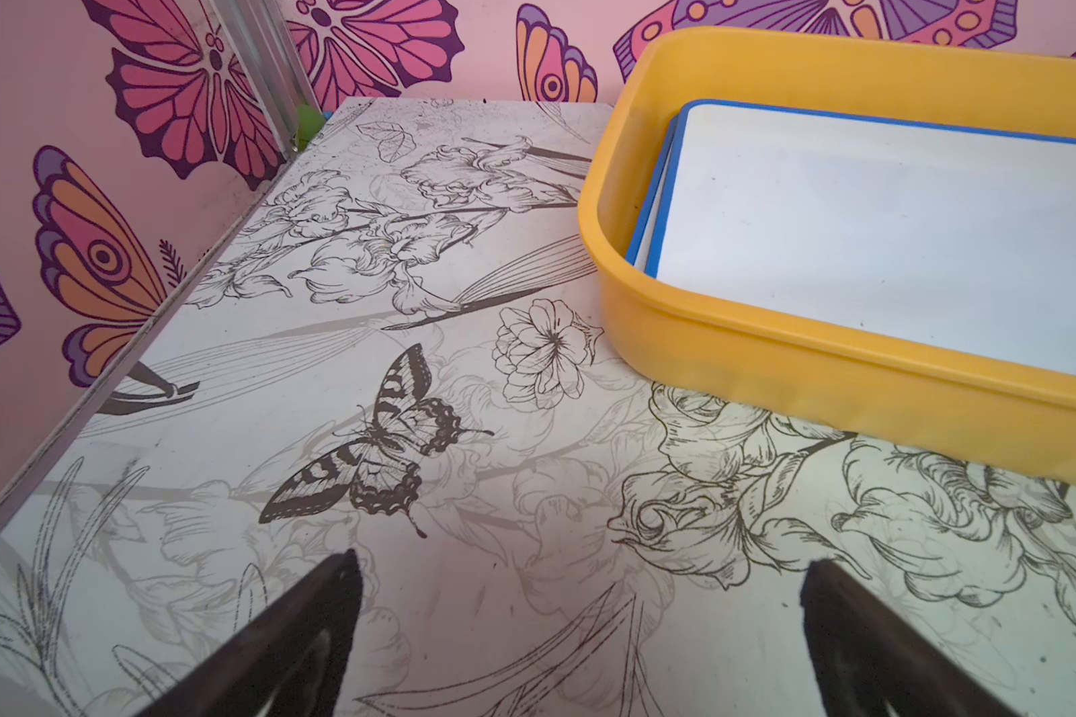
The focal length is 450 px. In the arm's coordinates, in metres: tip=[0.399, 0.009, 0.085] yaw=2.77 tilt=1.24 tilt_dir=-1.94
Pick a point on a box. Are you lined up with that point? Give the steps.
Box: pixel (937, 413)
Going straight down, the gripper lands at: (584, 657)
Gap right in the picture ≈ 0.125 m
Gap up in the picture ≈ 0.060 m
Picture right, in the arm's axes = (cos(yaw), sin(yaw)) = (cos(2.77), sin(2.77)) = (-0.932, 0.363)
Picture up, in the arm's axes = (-sin(yaw), cos(yaw)) = (-0.363, -0.932)
Move = gap right × picture right + gap up × picture up = 0.125 × (-0.932, 0.363) + 0.060 × (-0.363, -0.932) = (-0.138, -0.011) m
Target = tip + move = (0.399, 0.009) + (-0.138, -0.011) = (0.261, -0.002) m
Distance to move = √((-0.138)² + (-0.011)²) = 0.138 m
Lined up (within 0.02 m)? 0.138 ≥ 0.02, so no
